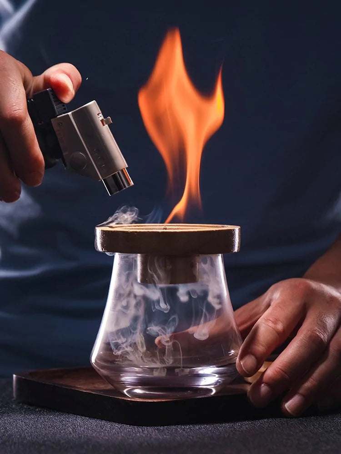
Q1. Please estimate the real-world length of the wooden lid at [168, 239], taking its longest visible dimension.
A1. roughly 3.5 inches

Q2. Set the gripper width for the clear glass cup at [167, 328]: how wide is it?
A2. roughly 3.5 inches

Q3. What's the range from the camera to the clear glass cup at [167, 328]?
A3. roughly 24.5 inches

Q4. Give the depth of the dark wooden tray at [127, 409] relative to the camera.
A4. roughly 24.5 inches

